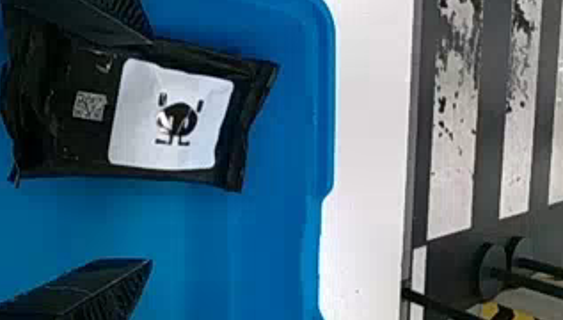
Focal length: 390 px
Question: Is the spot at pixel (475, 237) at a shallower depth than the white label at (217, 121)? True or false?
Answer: false

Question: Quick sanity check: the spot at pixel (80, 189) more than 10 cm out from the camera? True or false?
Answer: true

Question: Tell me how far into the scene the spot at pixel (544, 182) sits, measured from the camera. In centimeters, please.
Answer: 257.0

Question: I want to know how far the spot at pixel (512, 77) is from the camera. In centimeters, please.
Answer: 215.3

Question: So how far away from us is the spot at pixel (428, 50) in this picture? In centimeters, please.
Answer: 165.5

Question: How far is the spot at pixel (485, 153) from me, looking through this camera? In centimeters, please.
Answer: 203.6

